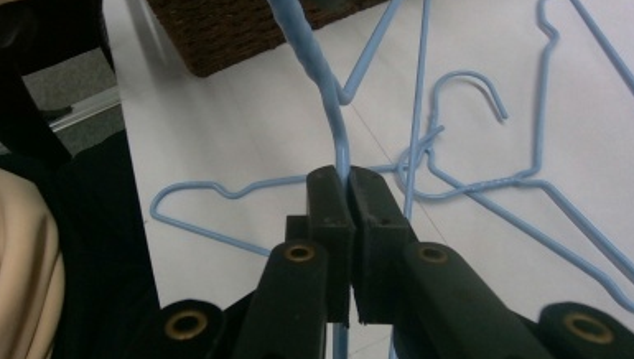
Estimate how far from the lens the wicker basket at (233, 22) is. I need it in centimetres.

32.5cm.

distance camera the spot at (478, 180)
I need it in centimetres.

26.7cm.

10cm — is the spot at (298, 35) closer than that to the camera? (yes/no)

Yes.

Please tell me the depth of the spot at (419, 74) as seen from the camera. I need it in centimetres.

32.1cm.

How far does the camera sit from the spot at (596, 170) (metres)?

0.259m.

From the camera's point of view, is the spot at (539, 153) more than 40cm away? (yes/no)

No.

